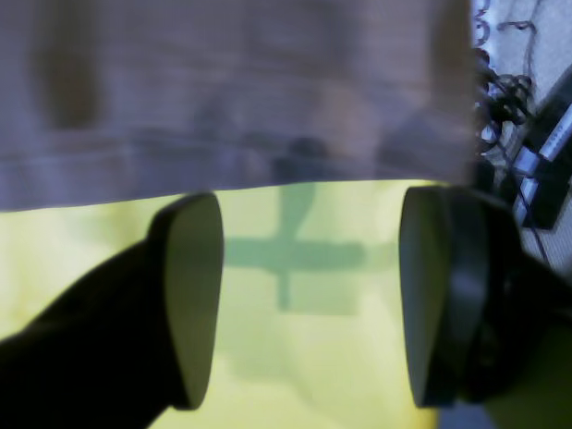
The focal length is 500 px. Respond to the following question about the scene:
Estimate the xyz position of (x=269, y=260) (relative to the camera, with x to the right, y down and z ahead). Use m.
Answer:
(-0.006, 0.019, 0.207)

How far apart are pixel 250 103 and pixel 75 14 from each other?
0.210 feet

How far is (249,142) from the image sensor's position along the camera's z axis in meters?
0.178

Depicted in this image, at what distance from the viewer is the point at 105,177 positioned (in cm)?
19.5

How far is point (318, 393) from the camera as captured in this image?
237 mm

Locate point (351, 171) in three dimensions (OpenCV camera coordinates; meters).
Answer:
(0.024, -0.015, 0.180)

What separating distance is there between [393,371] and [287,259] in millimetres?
75

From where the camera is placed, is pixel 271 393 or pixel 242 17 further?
pixel 271 393

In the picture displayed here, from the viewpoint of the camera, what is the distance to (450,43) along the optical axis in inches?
6.36

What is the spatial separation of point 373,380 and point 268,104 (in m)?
0.136

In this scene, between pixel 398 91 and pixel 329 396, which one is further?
pixel 329 396

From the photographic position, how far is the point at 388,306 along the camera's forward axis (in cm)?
21.0

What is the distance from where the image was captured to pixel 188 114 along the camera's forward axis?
0.587 feet

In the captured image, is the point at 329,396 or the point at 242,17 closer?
the point at 242,17

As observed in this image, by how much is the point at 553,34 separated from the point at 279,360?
2.614ft

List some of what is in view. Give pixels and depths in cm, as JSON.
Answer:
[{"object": "T-shirt", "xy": [91, 41], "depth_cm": 17.7}]

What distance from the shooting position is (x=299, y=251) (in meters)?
0.203

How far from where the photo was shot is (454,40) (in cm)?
16.1
